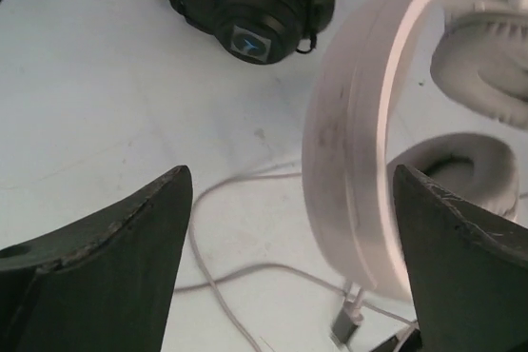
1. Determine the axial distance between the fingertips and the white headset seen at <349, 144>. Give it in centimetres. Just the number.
1.8
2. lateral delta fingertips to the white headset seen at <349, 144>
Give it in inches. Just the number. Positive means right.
0.9
